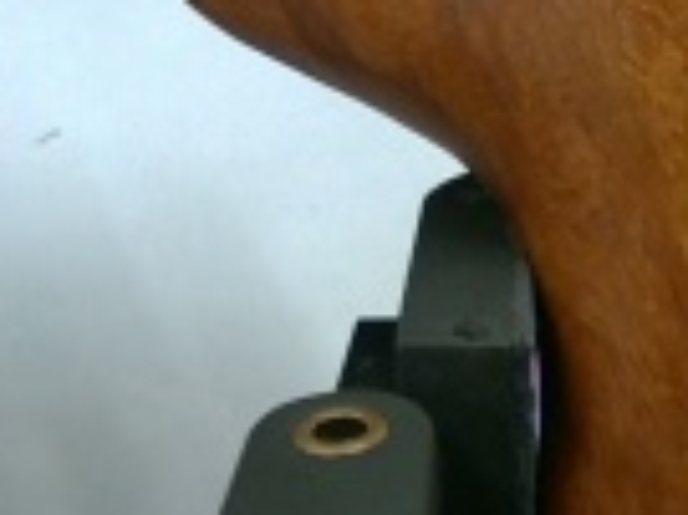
Give me the difference in range between the spot at pixel [114, 211] and the spot at pixel [522, 150], the first being farther. (Unit: centimetres)
=> 22.6
The spot at pixel [43, 94] closer than the spot at pixel [634, 196]? Yes or no?
=> No.
I'd like the distance from the camera to the spot at pixel [425, 384]. (Unit: centimetres)
=> 7.9
How far off is the spot at pixel [654, 28] from whoever took this picture, in centimetres?
=> 8.5
Q: distance between the spot at pixel [654, 28] and the spot at pixel [114, 211], in centimetres?
=> 24.5
The spot at pixel [598, 43] is how far from the camera, in centimetres?
=> 8.6
Please estimate how far the spot at pixel [522, 150] lies from the spot at pixel [634, 196]. (Unit: centimetres)
=> 1.0
